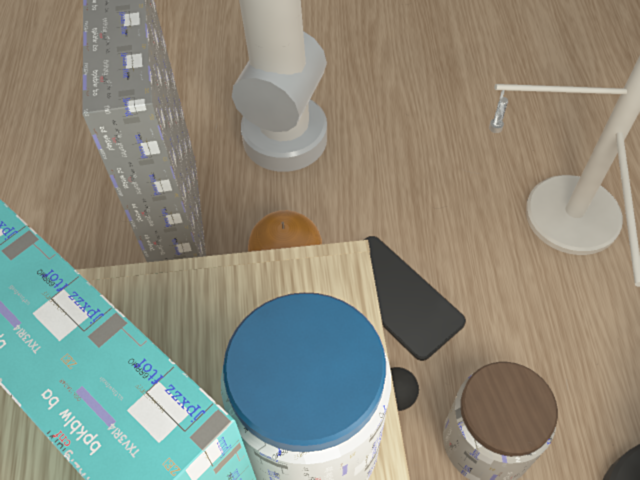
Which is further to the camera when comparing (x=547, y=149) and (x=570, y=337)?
(x=547, y=149)

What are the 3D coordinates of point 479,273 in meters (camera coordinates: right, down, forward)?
(0.180, 0.038, 0.781)

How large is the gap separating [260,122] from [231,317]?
35.5cm

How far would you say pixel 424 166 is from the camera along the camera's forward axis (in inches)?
34.07

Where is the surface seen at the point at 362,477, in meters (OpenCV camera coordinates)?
(0.025, 0.142, 0.413)

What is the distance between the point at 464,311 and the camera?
755 millimetres

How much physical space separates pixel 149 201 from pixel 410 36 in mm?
538

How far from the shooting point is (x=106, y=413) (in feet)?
1.008

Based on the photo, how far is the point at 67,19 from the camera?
102.6 cm

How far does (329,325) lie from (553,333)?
17.99 inches

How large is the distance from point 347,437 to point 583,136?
2.240 ft

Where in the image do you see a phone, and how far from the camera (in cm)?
[411,304], 75.1 cm

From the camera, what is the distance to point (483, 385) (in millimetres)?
599

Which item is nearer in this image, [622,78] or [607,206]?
[607,206]

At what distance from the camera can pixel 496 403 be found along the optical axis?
590 millimetres

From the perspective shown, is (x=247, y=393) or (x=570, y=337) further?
(x=570, y=337)

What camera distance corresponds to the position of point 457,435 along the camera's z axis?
612 mm

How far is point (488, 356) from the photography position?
0.726 m
